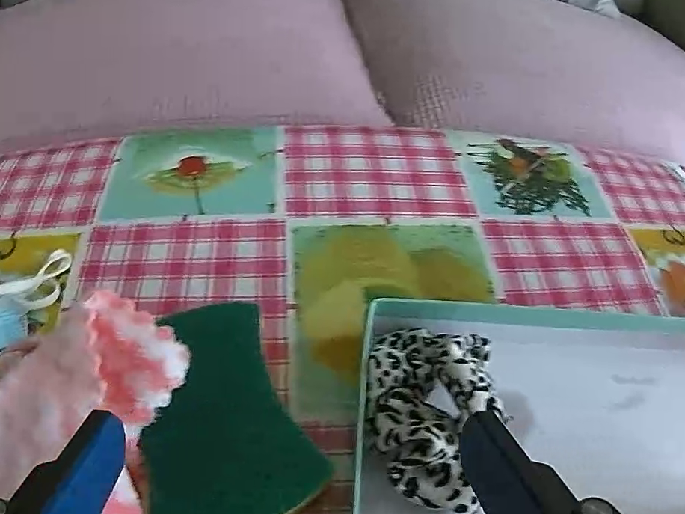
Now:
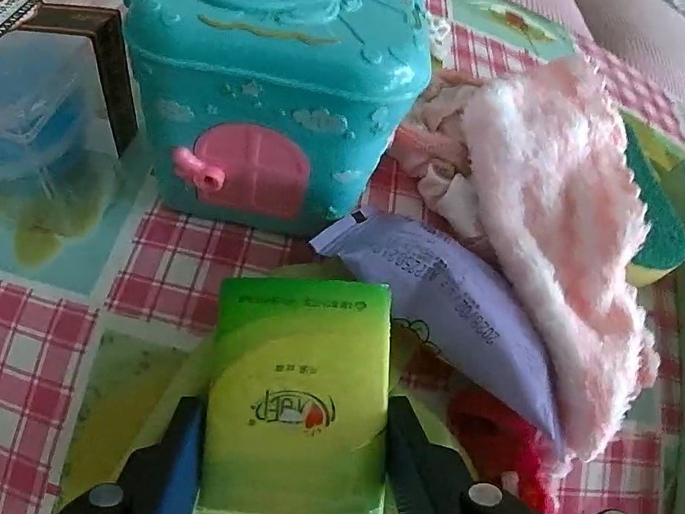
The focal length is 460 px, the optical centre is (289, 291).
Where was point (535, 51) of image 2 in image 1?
[199, 209]
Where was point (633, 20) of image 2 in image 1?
[440, 41]
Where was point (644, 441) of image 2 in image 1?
out of view
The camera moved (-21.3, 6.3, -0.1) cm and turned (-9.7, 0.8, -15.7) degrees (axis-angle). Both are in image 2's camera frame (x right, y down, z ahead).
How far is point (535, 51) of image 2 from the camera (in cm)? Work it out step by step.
Same point in image 1: (199, 209)
Lens distortion: too large to triangulate
Estimated depth ≈ 26.3 cm
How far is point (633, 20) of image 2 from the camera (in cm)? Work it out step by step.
Same point in image 1: (440, 41)
Lens distortion: too large to triangulate
Estimated depth ≈ 40.3 cm
